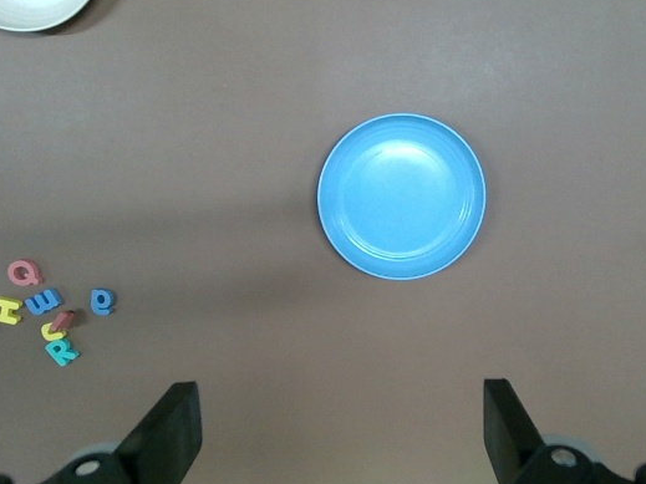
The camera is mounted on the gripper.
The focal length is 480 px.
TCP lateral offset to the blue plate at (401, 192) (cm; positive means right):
+4.7
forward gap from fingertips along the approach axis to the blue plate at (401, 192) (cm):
42.9
